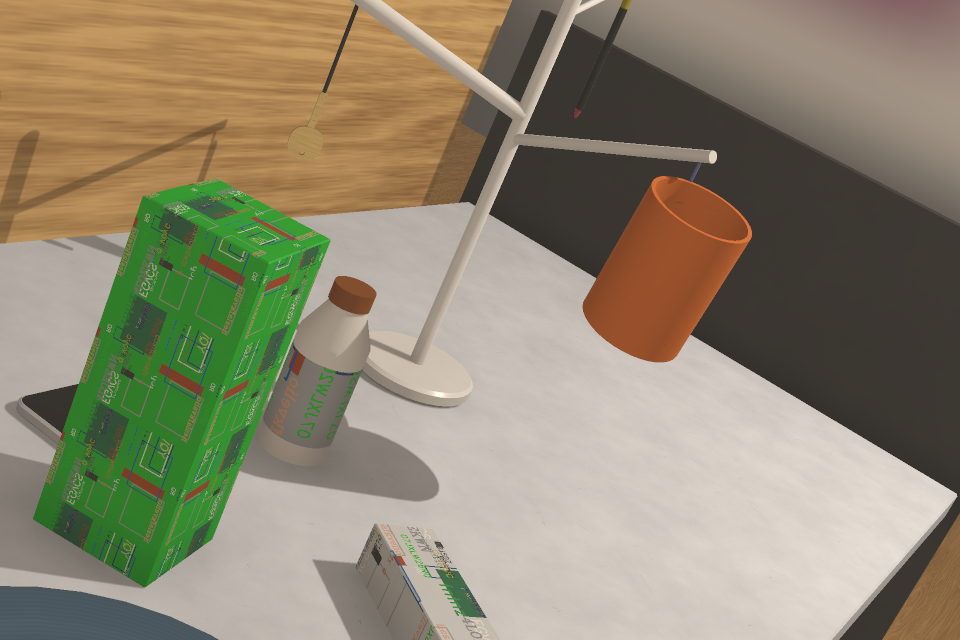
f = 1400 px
Q1. What is the distance between the camera and the key at x=308, y=135 (centimeters)?
A1. The depth is 108.0 cm.

Q2. Tell me the distance between the key at x=308, y=135 and the box at x=178, y=375. (Unit: centimeters)
A2. Around 38.8 cm, point to point.

Q3. What's the extra depth of the point at x=511, y=272 beyond the bottle at x=319, y=376 (centimeters)?
A3. Close to 59.8 cm.

Q4. Which is farther out, the box at x=178, y=375 or the mug at x=666, y=269?
A4. The mug, I'd say.

Q5. What is the distance between the camera and the point at x=200, y=430 (centimeters)?
A5. Roughly 73.7 cm from the viewpoint.

Q6. For the point at x=509, y=99 and the point at x=118, y=512, how much farther from the camera is the first (centimeters)?
A6. 31.7 cm more distance.

